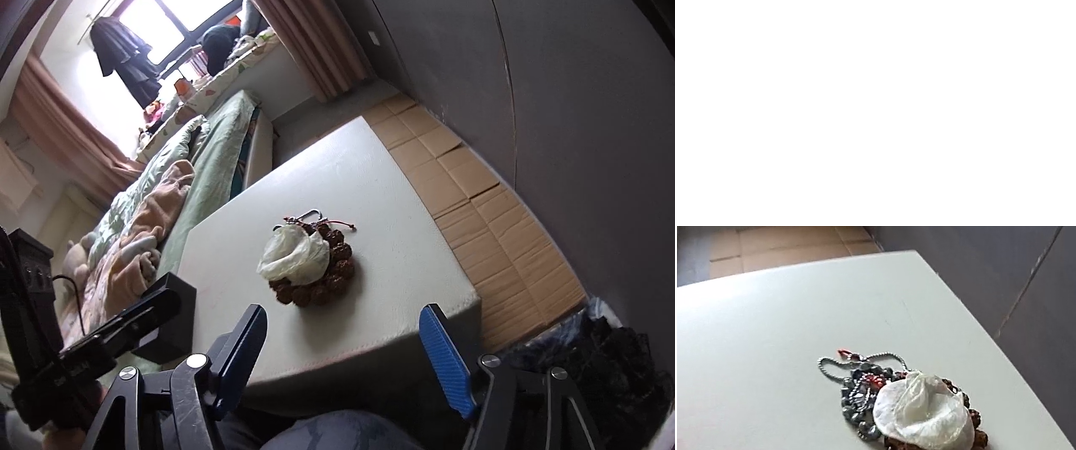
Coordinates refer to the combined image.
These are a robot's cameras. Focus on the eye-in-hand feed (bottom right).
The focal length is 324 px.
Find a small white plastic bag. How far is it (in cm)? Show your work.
Location: (922, 416)
Edges: (879, 392), (974, 432)
Apparent size = √((974 - 879)² + (432 - 392)²) = 103 px
Physical size ≈ 7.7 cm
Distance = focal length · physical size / apparent size = 324 · 7.7 / 103 = 24.2 cm
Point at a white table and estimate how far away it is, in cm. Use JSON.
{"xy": [741, 379], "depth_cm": 24.5}
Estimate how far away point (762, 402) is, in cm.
23.8
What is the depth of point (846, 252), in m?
1.19
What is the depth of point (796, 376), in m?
0.26
